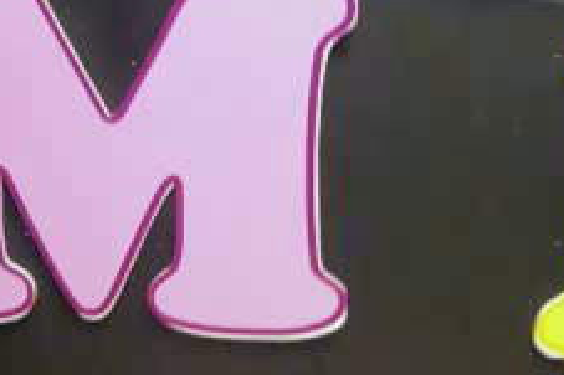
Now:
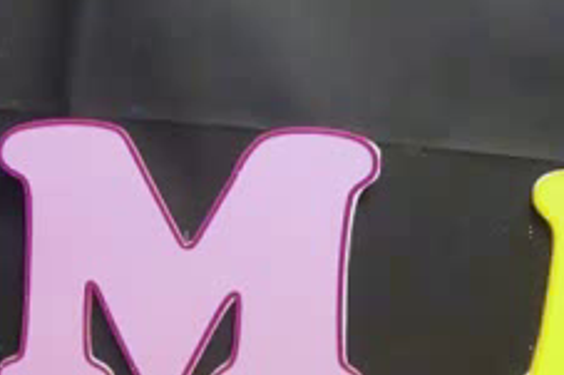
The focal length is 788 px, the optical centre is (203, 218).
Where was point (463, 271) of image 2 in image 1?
[476, 153]
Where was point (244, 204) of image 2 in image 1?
[182, 63]
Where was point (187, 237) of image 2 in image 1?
[112, 107]
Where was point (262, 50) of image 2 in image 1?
out of view
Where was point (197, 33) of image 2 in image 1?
out of view
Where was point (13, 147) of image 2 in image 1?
out of view
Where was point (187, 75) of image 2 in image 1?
out of view
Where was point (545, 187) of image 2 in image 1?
out of view
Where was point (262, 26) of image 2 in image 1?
out of view
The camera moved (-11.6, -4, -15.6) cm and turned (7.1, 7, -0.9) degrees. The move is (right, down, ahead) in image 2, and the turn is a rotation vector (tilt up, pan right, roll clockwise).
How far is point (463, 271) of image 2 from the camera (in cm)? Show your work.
Same point in image 1: (476, 153)
Lens distortion: too large to triangulate
Depth by eye ~ 71.9 cm
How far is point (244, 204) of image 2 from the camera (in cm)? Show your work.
Same point in image 1: (182, 63)
Lens distortion: too large to triangulate
Depth by eye ~ 69.9 cm
